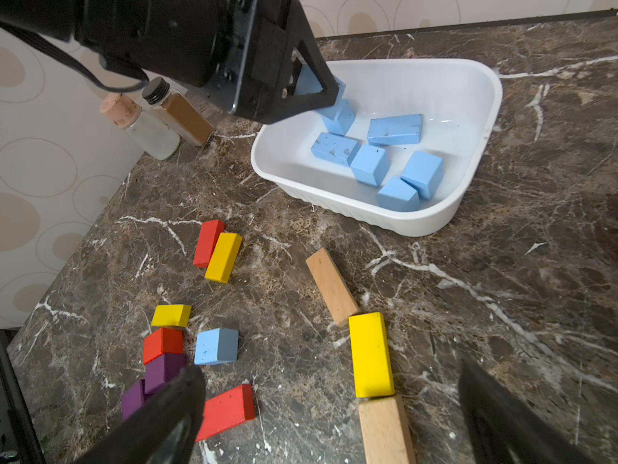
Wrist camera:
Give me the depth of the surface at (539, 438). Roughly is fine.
Around 2 inches
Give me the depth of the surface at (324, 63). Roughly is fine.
Around 7 inches
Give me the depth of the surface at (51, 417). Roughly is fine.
Around 15 inches
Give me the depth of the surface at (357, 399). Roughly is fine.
Around 9 inches
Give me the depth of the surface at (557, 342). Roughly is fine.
Around 7 inches
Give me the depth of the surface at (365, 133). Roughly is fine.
Around 13 inches
